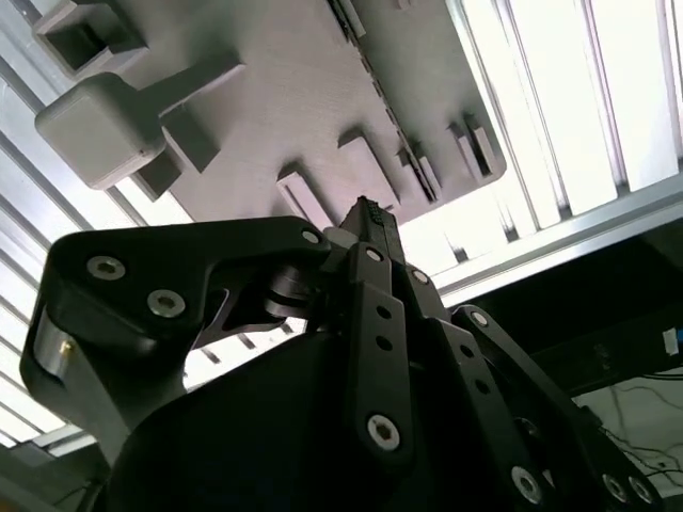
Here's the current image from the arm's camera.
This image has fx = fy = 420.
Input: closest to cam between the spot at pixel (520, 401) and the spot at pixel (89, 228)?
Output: That's the spot at pixel (520, 401).
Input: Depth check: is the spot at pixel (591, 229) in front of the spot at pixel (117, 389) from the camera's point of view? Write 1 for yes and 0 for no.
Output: 0
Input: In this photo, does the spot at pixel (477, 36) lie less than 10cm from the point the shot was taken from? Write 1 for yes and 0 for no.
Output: 0
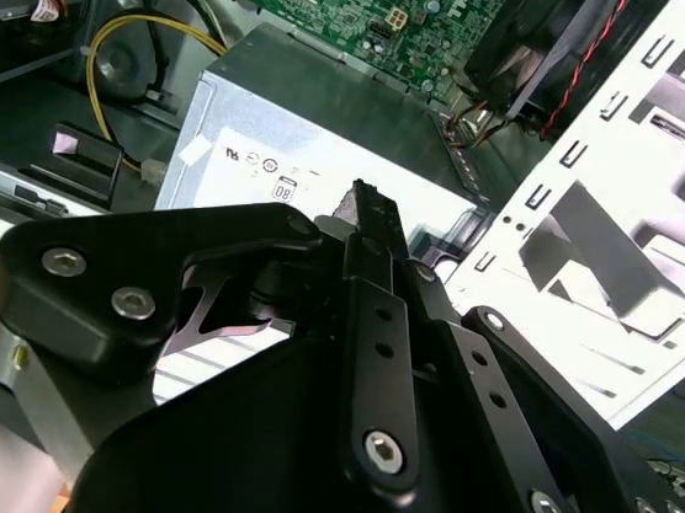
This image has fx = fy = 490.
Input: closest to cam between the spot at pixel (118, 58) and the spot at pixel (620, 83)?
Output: That's the spot at pixel (620, 83).
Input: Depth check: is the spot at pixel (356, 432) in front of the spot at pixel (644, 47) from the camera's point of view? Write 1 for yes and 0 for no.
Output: 1
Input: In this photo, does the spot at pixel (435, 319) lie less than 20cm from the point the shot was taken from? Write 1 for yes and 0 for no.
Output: 1
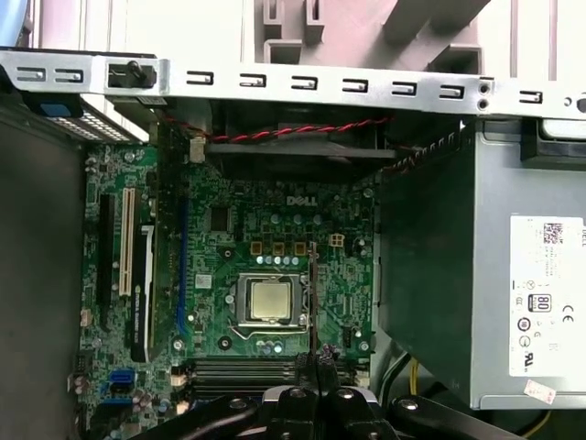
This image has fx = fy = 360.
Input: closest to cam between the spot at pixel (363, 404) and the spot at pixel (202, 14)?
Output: That's the spot at pixel (363, 404).
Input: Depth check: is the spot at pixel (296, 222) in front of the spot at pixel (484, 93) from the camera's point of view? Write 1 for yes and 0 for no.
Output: 0
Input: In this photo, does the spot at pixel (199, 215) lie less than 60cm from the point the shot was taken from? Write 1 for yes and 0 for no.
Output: 1
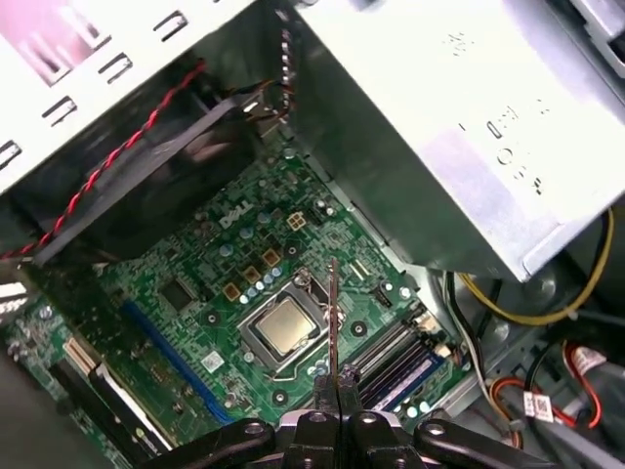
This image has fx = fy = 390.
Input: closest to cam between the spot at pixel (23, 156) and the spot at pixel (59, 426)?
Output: That's the spot at pixel (23, 156).
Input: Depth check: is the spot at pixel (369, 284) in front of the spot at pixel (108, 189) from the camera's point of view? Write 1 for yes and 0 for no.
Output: 0
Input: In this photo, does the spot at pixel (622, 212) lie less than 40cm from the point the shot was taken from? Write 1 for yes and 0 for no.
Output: 1
